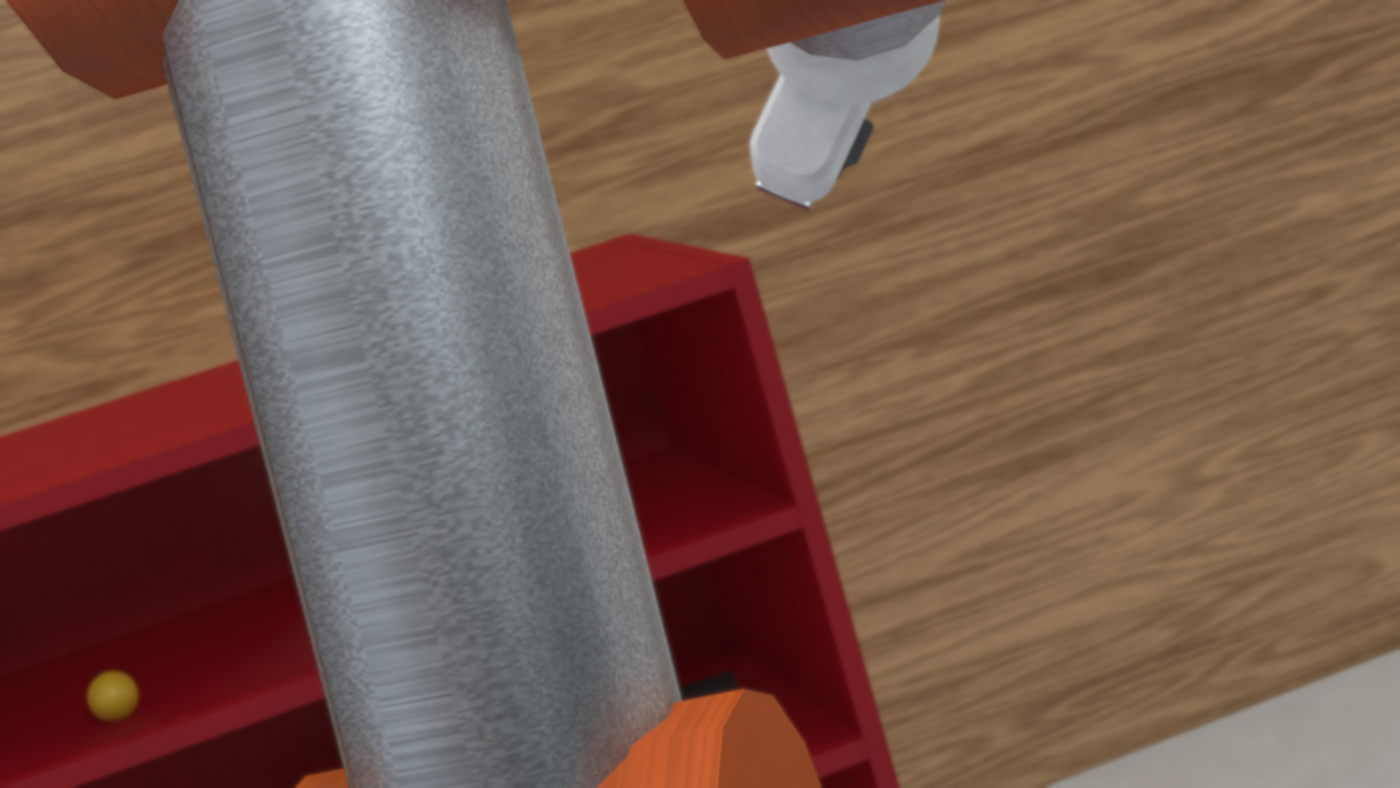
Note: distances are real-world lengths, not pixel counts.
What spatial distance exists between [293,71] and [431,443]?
2.97 inches

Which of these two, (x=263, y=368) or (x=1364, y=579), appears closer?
(x=263, y=368)

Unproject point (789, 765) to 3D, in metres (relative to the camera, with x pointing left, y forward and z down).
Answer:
(-0.019, 0.554, 0.078)

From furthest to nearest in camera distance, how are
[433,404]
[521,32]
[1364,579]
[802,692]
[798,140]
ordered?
[1364,579] → [521,32] → [802,692] → [798,140] → [433,404]

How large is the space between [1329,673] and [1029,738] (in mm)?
363

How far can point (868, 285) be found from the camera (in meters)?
2.749

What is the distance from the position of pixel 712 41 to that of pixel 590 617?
304mm

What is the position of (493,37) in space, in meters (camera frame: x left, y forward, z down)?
(0.041, 0.523, -0.070)

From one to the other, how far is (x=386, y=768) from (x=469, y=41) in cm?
14.3

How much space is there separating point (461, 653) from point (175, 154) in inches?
82.70

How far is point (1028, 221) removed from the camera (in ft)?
9.155

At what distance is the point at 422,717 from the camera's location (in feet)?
1.682

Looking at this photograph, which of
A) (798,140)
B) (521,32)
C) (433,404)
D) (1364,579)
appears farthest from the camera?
(1364,579)

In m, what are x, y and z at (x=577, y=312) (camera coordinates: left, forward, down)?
(0.025, 0.536, -0.017)

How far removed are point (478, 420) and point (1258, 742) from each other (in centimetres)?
242.5

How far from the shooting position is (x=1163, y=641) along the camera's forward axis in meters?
2.888

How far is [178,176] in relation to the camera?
2543 millimetres

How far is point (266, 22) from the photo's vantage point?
0.503 meters

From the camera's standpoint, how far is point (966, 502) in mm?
2806

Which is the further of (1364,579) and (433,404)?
(1364,579)

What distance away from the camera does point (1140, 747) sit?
2.895 m

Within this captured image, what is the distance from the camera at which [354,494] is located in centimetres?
51.1

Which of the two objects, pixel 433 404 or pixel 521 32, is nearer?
pixel 433 404
